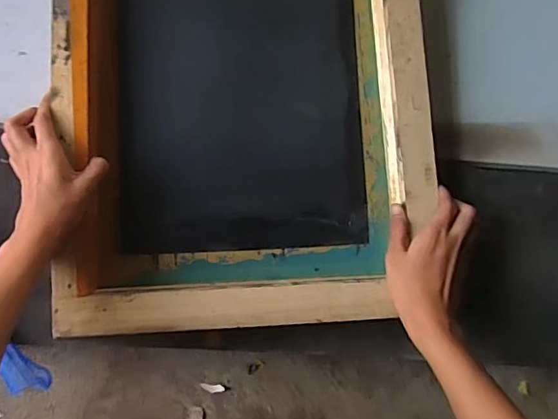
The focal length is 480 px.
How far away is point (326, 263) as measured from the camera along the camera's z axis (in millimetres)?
519

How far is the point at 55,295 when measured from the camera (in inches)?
16.61

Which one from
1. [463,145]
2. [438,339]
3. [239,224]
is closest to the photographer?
[438,339]

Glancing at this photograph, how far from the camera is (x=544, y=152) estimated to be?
1.928 ft

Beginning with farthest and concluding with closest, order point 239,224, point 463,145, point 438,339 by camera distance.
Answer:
1. point 463,145
2. point 239,224
3. point 438,339

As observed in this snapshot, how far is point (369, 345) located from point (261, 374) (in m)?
0.125

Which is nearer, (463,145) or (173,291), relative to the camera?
(173,291)

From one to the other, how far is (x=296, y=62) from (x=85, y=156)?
242 millimetres

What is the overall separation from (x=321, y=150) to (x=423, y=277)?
15.4 centimetres

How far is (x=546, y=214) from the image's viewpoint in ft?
1.884

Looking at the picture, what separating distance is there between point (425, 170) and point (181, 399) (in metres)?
0.350

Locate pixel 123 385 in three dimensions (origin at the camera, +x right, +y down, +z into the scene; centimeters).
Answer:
(-16.7, 18.5, 52.3)

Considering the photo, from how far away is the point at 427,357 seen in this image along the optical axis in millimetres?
453

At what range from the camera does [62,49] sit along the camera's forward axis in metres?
0.424

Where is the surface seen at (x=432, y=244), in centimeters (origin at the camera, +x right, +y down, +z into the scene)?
(13.7, 2.9, 47.5)

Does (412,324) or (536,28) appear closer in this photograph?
(412,324)

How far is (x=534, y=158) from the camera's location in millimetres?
585

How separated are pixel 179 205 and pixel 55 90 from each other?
0.165m

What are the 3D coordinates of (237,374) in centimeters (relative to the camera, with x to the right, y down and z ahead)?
(-4.8, 17.6, 55.1)

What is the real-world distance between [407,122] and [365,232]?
0.396 feet

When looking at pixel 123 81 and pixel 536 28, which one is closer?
pixel 123 81

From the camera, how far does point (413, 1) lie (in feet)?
1.657

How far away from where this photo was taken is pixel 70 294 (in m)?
0.425
